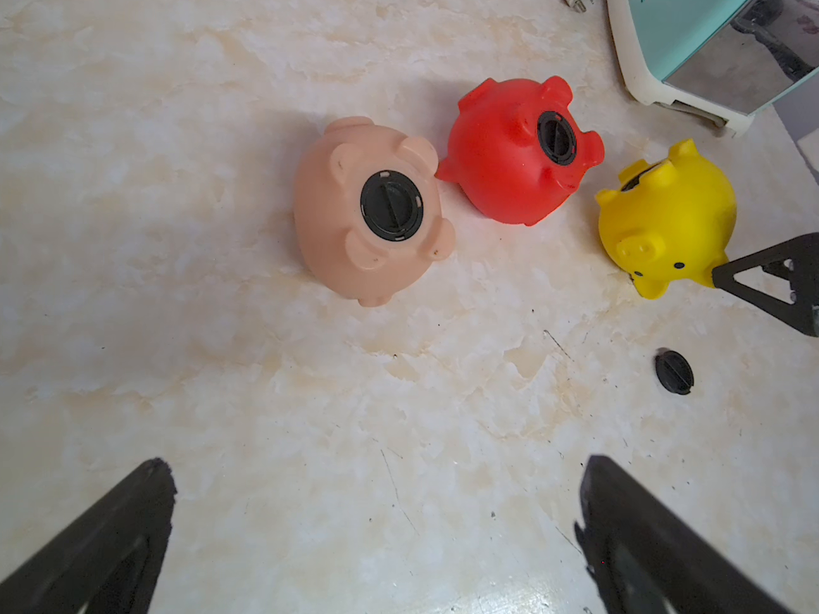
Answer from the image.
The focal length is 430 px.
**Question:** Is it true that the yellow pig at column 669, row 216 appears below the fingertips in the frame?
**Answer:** no

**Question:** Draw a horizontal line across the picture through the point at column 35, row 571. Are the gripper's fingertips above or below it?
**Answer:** above

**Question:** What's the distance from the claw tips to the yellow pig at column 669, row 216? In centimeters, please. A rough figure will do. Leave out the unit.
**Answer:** 37

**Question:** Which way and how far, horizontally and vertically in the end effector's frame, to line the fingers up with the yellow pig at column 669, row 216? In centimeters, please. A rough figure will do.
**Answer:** right 25 / down 6

